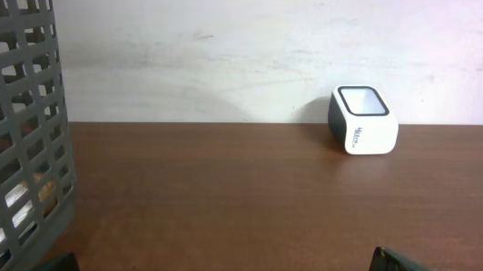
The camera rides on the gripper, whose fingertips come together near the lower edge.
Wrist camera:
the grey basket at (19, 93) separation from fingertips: 23.7 cm
